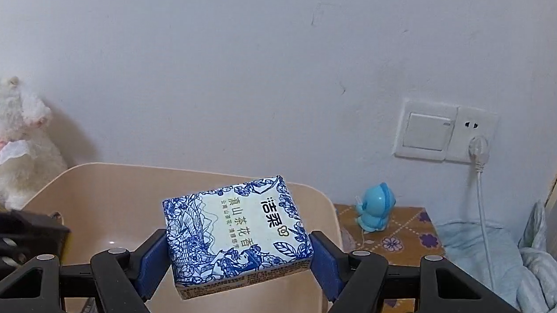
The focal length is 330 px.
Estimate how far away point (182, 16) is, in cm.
38.6
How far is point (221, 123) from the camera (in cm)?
45.4
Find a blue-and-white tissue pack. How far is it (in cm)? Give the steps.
Pixel: (239, 236)
Opposite edges: (170, 251), (302, 221)
Span in the image = √((302 - 170)² + (251 - 221)²) = 135 px
Actual span ≈ 5.6 cm
Depth = focal length · actual span / span in the image = 330 · 5.6 / 135 = 13.7 cm
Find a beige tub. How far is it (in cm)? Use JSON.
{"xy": [199, 178], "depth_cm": 34.5}
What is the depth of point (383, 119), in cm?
42.2
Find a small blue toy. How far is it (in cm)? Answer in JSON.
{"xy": [376, 207], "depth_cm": 41.2}
